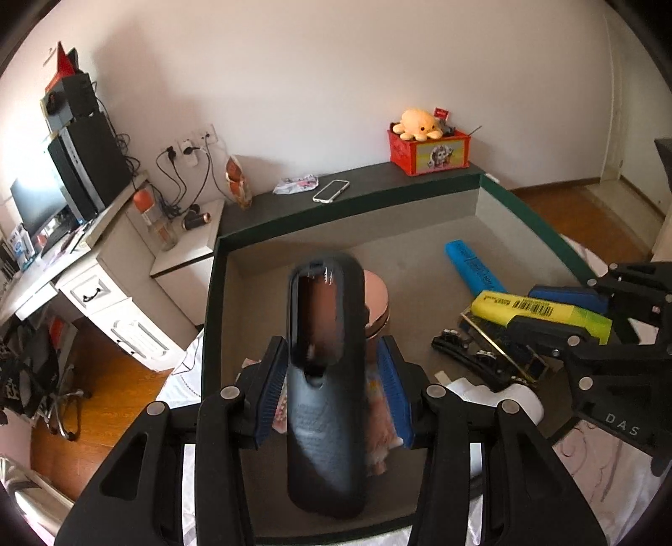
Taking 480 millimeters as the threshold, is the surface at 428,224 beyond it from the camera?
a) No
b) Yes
a
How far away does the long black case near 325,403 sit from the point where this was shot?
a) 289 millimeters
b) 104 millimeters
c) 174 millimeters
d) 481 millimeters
b
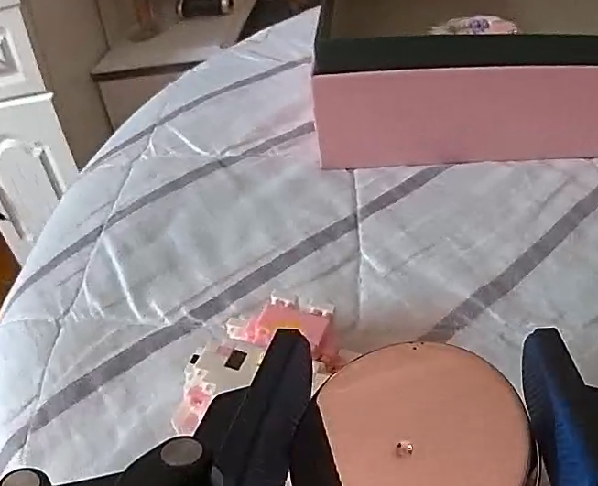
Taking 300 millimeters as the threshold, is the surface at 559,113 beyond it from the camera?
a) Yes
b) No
b
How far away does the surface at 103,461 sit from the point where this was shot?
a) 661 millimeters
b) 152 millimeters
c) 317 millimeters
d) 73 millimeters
b
